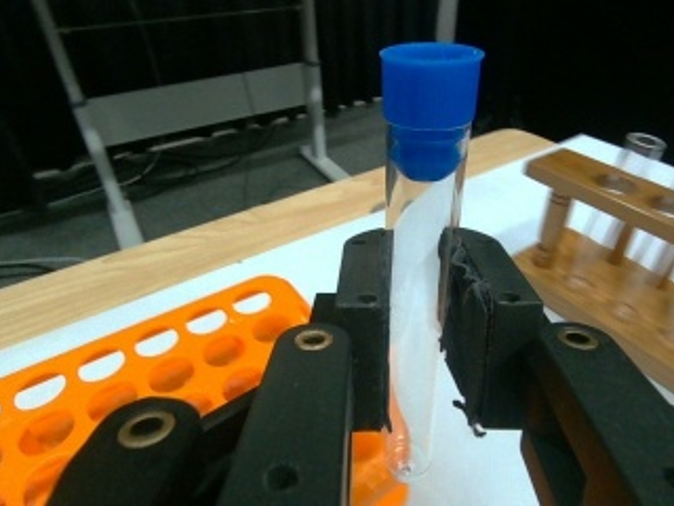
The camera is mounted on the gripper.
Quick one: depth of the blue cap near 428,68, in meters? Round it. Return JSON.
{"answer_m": 0.06}
